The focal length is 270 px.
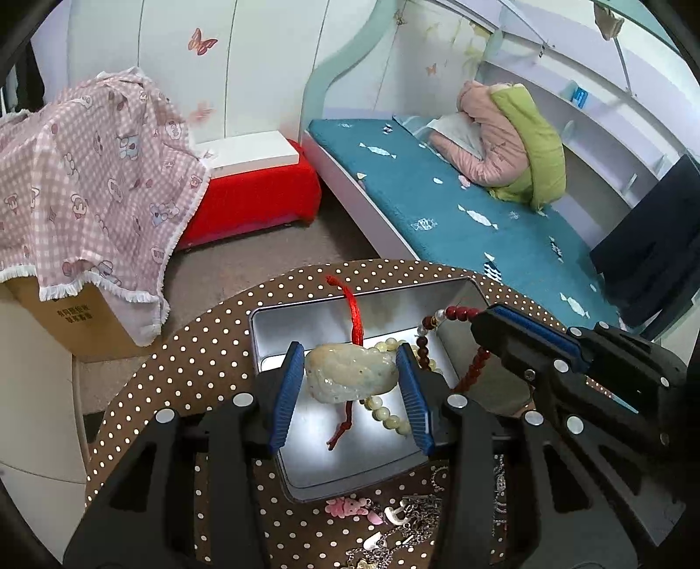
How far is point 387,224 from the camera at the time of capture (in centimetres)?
80.7

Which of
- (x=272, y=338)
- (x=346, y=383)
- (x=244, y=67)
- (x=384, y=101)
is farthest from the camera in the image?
(x=384, y=101)

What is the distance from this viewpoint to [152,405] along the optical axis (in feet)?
0.44

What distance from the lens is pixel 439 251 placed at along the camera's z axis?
720mm

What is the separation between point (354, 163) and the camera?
94.7 cm

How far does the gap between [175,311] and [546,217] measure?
1777mm

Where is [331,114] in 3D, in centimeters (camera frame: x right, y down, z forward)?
(-9.5, -85.5, 117.7)

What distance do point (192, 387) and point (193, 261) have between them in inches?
41.97

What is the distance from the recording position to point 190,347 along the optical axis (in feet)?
0.55

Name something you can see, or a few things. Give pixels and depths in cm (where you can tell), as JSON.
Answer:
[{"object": "polka-dot table", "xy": [197, 350], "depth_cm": 16.7}, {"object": "pink checked cloth", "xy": [96, 174]}, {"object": "blue cover", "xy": [437, 192], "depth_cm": 93.4}]

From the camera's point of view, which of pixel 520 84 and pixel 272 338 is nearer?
pixel 272 338

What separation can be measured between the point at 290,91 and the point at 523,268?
122.5 cm

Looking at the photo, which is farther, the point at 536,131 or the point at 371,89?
the point at 371,89

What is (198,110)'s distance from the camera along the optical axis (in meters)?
0.85

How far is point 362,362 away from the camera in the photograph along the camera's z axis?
11.7 cm

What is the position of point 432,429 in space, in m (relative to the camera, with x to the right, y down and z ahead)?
(0.024, 0.044, 0.068)

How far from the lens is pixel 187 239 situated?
955mm

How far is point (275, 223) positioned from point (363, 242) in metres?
0.43
